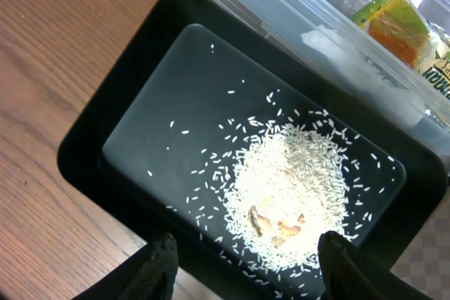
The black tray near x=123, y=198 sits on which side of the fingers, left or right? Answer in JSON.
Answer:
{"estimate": "left"}
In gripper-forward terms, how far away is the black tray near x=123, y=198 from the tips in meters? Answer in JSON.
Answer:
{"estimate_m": 0.134}
